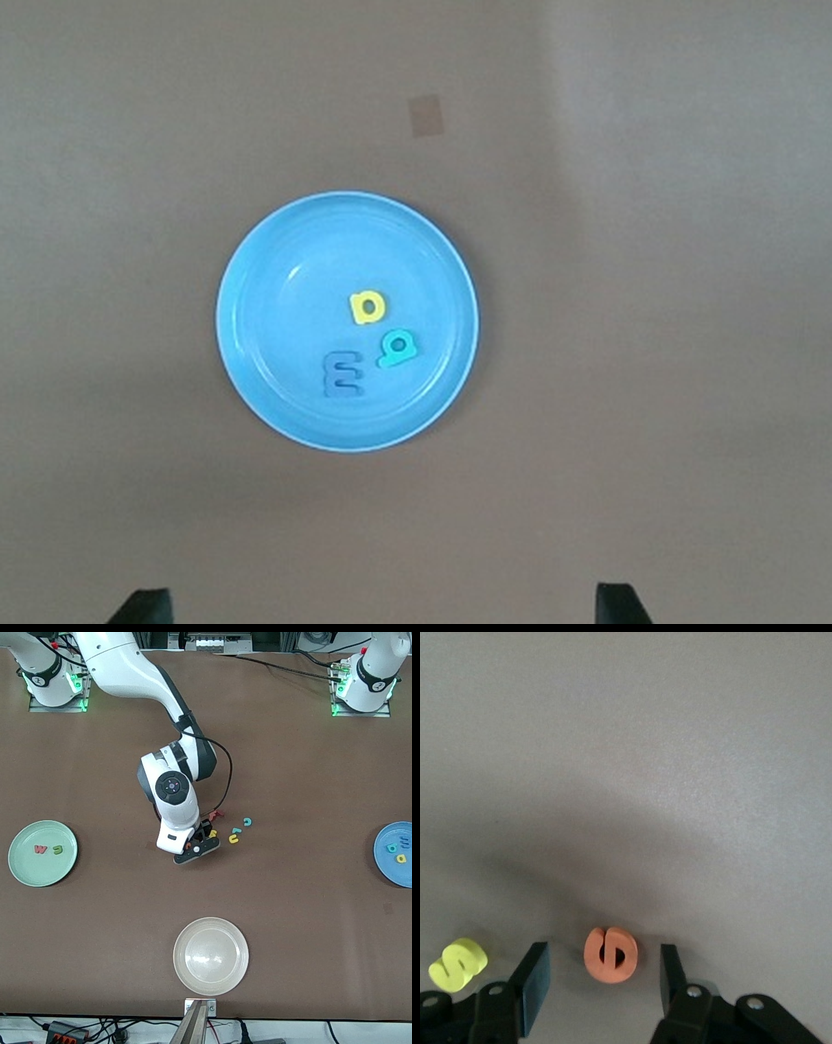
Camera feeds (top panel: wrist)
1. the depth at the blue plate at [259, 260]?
around 54.5 cm
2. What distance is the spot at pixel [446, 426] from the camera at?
around 56.9 cm
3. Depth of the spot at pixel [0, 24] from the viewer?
around 55.2 cm
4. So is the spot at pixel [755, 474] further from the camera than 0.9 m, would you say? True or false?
false
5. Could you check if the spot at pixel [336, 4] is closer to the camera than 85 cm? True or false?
true
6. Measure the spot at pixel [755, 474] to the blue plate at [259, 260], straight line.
around 42.8 cm
